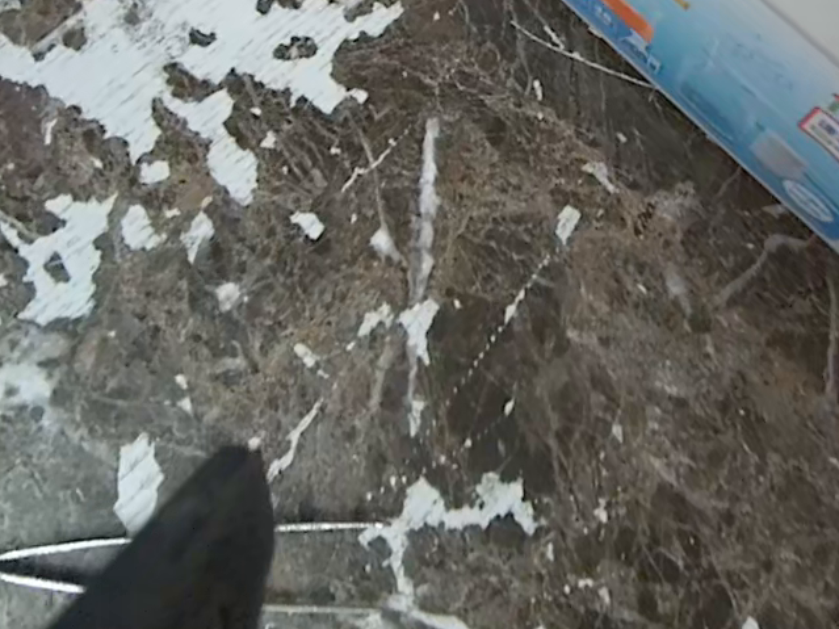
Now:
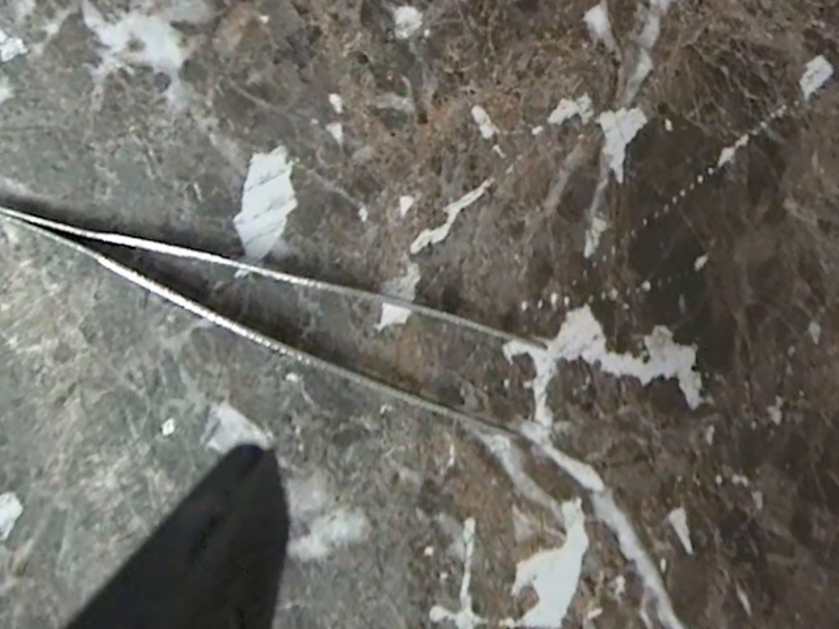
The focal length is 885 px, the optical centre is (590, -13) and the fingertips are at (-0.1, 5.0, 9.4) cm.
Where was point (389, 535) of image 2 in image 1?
out of view
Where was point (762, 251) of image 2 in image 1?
[557, 380]
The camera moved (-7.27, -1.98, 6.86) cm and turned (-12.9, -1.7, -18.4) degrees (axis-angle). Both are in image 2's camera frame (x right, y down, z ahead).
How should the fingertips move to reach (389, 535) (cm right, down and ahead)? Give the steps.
In image 1: out of view, so can't triangulate
Depth: about 20.6 cm
Right of the camera: about -4.7 cm
Down from the camera: about 12.0 cm
Offset = (right, down, depth) - fingertips = (-4.7, 12.0, 20.6) - (-0.1, 5.0, 9.4) = (-4.6, 7.0, 11.2) cm
Would the fingertips close on that exact spot? no
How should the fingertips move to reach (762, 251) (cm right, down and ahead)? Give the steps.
In image 1: (557, 380)
Lens distortion: small
With the camera's turn undone = (557, 380) rotated by (12.9, 1.7, 18.4) degrees = (501, 139)
Disparity in x = 501 - 762 = -261 px
Pixels from centre = 501 - 590 = -89 px
Depth = (focal length * move right - pixels from centre * move ahead) / disparity = (885 * (-7.27) - (-89) * 6.86) / (-261) = (-6433.95 - (-610.54)) / (-261) = -5823.41 / (-261) = 22.3 cm
Right of the camera: about 4.3 cm
Down from the camera: about 6.2 cm
Offset = (right, down, depth) - fingertips = (4.3, 6.2, 22.3) - (-0.1, 5.0, 9.4) = (4.4, 1.2, 12.9) cm
Would the fingertips close on that exact spot? no
